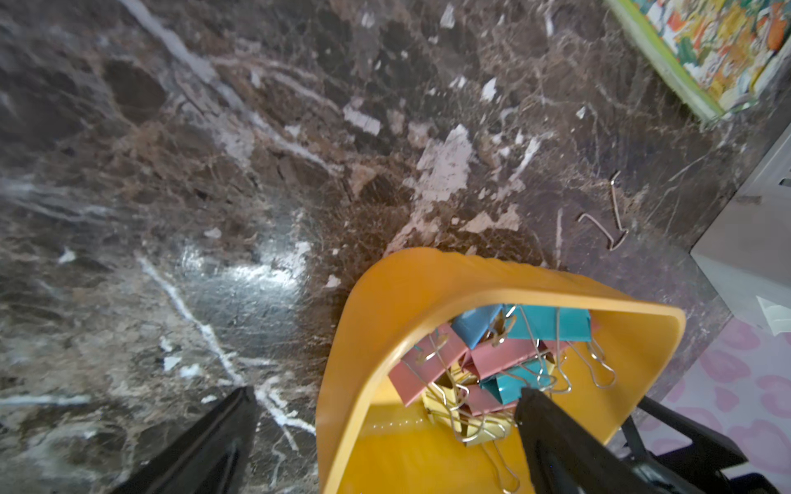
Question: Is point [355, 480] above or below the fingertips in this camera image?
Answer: Point [355, 480] appears below the fingertips in the camera image.

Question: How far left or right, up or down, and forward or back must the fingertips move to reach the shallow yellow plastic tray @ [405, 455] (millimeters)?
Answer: Estimate: 14 mm right, 134 mm down and 55 mm forward.

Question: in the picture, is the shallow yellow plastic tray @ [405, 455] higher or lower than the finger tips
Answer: The shallow yellow plastic tray @ [405, 455] is lower in the picture.

